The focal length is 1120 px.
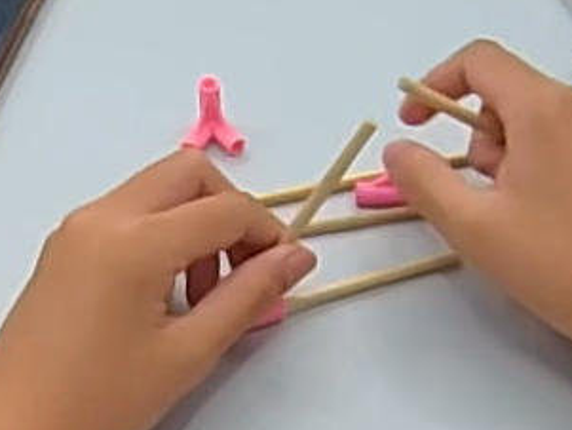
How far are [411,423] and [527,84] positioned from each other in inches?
4.83

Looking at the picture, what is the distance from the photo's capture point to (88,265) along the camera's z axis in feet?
1.144

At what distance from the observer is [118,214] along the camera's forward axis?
35.7cm

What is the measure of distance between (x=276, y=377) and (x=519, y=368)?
0.282ft

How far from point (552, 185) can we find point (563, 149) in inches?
0.55

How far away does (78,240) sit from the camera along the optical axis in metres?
0.354

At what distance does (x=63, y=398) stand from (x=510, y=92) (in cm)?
18.3

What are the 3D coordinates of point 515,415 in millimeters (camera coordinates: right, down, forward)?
(79, 69, 385)

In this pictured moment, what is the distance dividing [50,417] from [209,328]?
0.059 m

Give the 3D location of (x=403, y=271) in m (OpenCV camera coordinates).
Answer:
(0.045, 0.021, 0.427)

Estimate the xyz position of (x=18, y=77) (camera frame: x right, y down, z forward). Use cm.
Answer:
(-12.0, -6.1, 50.2)

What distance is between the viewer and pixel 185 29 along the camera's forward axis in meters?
0.542

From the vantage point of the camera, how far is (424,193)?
1.290ft

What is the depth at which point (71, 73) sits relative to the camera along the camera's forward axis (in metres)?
0.511

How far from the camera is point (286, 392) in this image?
394 mm

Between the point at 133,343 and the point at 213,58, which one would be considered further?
the point at 213,58

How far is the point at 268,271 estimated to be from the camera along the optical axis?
38.2 cm

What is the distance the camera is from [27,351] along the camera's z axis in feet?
1.136
